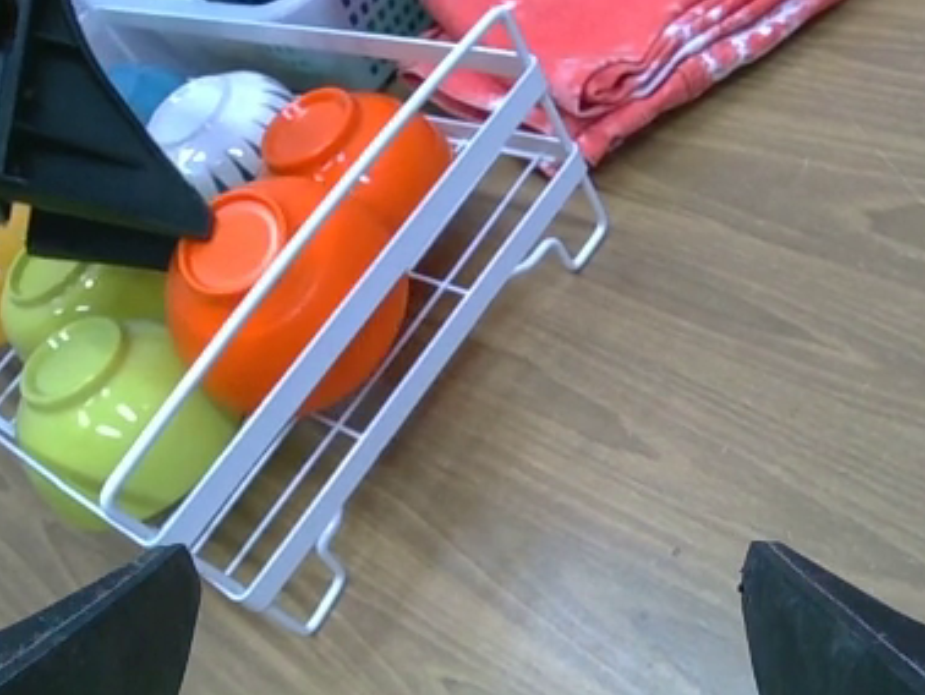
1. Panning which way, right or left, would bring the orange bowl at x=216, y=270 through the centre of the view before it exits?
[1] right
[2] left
2
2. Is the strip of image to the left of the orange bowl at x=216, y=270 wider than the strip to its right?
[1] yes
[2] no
2
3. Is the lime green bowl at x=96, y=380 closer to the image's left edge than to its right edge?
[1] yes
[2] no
1
